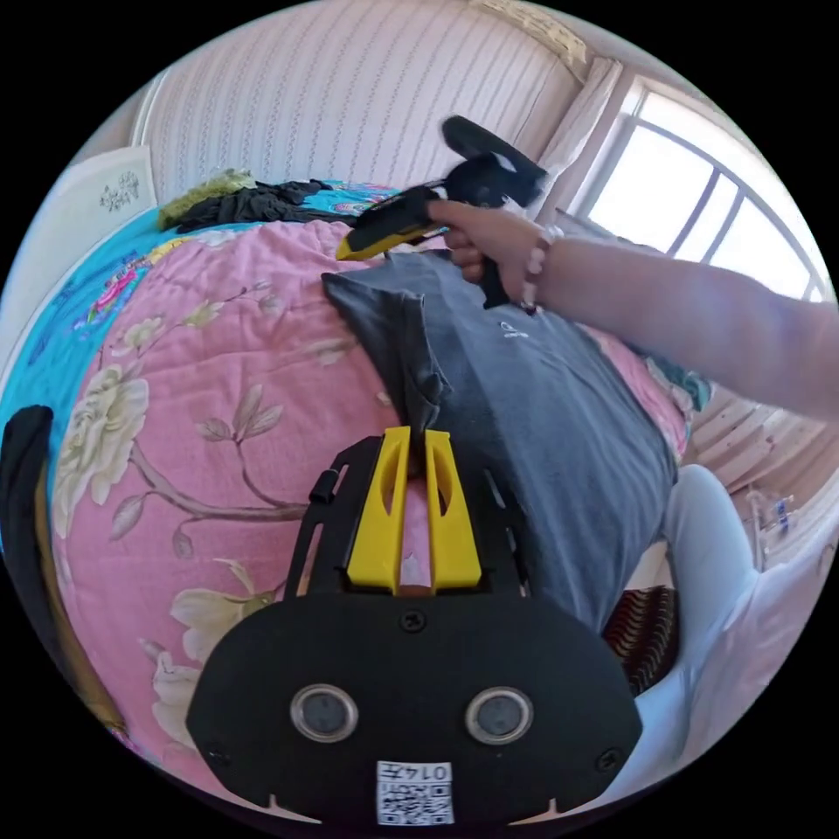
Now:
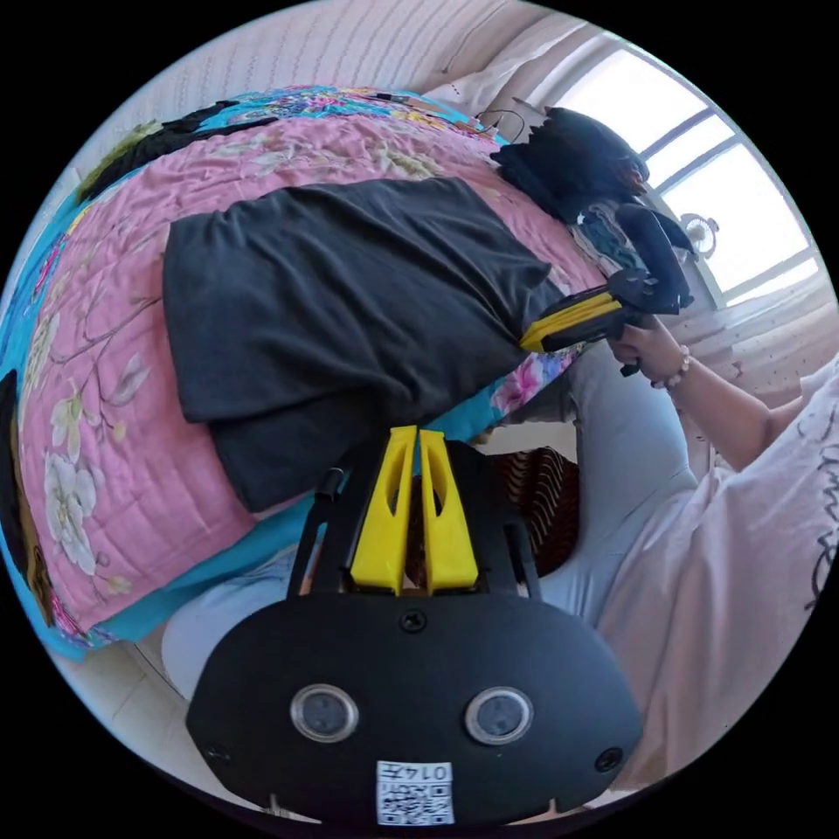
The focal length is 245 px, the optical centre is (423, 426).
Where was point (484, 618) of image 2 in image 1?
on the gripper
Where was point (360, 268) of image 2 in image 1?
[593, 460]
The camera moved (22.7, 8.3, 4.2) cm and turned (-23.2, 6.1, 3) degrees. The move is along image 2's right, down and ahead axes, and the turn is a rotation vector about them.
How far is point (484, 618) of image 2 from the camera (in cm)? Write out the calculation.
Same point in image 1: it moves with the camera, so can't triangulate
Depth: about 4.5 cm
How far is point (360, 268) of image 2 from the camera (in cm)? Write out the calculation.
Same point in image 1: (593, 460)
Lens distortion: too large to triangulate
Depth: about 20.7 cm
